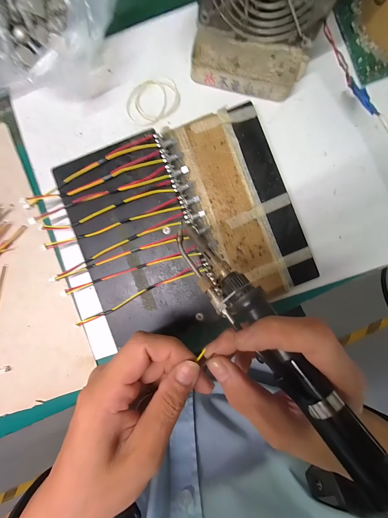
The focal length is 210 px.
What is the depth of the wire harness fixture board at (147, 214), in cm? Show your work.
Opposite edges: (56, 277), (285, 187)
Physical size ~ 26.4 cm
Size in pixels = sqrt((285 - 56)**2 + (277 - 187)**2) = 246 px
Depth = focal length * physical size / size in pixels = 210 * 26.4 / 246 = 22.5 cm
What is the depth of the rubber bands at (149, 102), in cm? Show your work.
Opposite edges: (126, 103), (180, 103)
Physical size ~ 6.1 cm
Size in pixels = 180 - 126 = 54 px
Depth = focal length * physical size / size in pixels = 210 * 6.1 / 54 = 23.7 cm
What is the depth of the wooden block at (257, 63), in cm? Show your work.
Opposite edges: (191, 53), (301, 78)
Physical size ~ 12.2 cm
Size in pixels = sqrt((301 - 191)**2 + (78 - 53)**2) = 113 px
Depth = focal length * physical size / size in pixels = 210 * 12.2 / 113 = 22.7 cm
